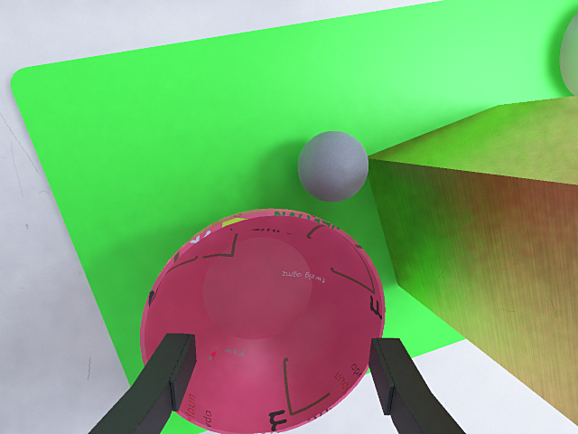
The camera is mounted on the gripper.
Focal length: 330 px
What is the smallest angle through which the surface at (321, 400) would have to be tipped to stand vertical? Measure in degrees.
5 deg
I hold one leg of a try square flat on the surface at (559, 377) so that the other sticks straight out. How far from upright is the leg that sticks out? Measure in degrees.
90 deg
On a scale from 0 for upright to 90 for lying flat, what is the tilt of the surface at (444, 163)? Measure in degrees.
0 deg
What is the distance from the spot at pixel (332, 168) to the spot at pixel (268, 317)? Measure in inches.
4.2 inches
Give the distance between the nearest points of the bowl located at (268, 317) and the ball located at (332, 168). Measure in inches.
0.5 inches
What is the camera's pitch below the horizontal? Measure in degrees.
72 deg
